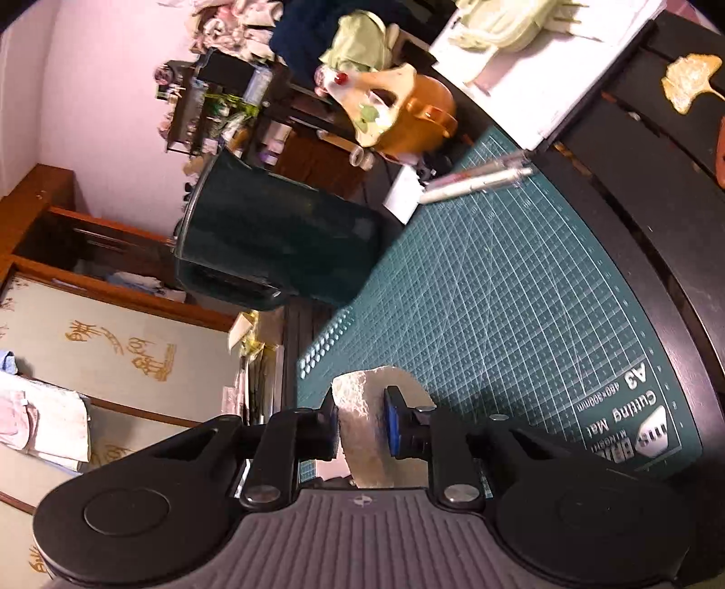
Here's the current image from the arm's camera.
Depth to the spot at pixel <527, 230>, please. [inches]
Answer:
8.3 inches
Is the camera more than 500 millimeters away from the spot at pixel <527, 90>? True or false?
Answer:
false
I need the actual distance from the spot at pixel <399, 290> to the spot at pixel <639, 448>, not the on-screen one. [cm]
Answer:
26.2 centimeters
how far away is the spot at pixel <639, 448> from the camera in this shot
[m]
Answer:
0.112 meters
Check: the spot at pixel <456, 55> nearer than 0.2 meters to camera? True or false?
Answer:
false
